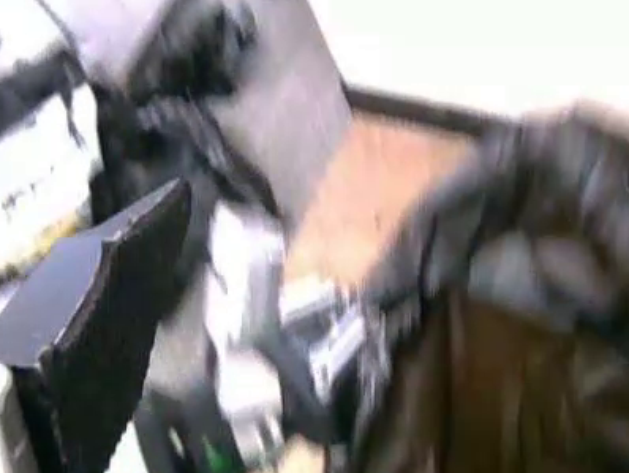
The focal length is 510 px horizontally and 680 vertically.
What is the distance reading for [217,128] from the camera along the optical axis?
0.900m

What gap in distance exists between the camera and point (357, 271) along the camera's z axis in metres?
0.762

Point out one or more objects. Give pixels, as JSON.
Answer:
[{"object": "crumpled film", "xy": [544, 217]}]

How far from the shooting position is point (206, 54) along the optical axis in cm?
101.1

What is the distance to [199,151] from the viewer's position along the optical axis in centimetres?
86.6
